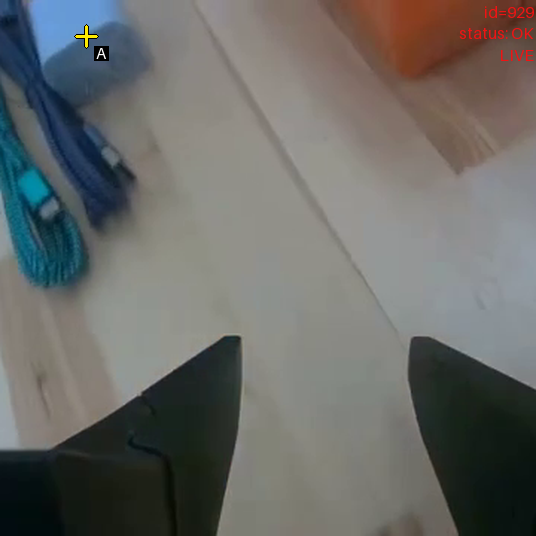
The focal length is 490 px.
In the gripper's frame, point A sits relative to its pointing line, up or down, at 76 mm up.
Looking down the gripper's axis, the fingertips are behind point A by 113 mm.
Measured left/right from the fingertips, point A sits 87 mm left.
